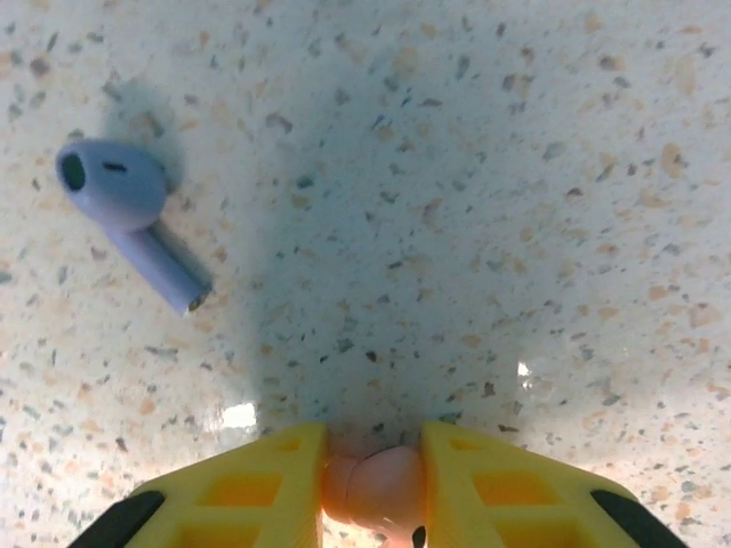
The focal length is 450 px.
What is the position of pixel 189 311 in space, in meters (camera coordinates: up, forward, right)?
(-0.006, 0.083, -0.033)

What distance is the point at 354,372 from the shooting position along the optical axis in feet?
0.291

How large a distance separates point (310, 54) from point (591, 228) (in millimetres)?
56

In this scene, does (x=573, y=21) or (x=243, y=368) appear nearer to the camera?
(x=573, y=21)

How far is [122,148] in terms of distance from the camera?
72 millimetres

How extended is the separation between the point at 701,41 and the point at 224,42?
0.246 feet

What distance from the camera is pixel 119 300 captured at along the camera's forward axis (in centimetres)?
8.7

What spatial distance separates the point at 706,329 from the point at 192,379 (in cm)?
10.0

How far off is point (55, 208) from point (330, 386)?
0.203 feet

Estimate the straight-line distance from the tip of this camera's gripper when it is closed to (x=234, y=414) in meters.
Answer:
0.030

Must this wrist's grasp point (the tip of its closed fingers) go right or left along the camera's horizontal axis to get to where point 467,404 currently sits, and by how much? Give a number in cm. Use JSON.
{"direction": "right", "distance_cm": 1.9}

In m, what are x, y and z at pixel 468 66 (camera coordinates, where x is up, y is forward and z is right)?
(0.034, 0.071, 0.016)

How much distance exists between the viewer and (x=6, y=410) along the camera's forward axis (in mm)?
96

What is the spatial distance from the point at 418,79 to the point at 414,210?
2.1 cm

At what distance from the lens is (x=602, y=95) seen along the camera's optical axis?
71 millimetres

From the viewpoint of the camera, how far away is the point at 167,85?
7.5 cm

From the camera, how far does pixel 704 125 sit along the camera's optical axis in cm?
7.2

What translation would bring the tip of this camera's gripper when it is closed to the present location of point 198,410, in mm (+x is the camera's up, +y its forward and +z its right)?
(7, 0, -37)

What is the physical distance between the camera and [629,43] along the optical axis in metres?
0.069

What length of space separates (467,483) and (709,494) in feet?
0.211

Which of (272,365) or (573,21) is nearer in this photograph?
(573,21)

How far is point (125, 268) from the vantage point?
0.085 metres

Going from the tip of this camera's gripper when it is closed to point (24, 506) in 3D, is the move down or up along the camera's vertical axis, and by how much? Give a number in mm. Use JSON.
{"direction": "down", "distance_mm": 19}

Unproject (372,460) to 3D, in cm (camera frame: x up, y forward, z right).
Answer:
(-3.6, 8.8, 0.1)
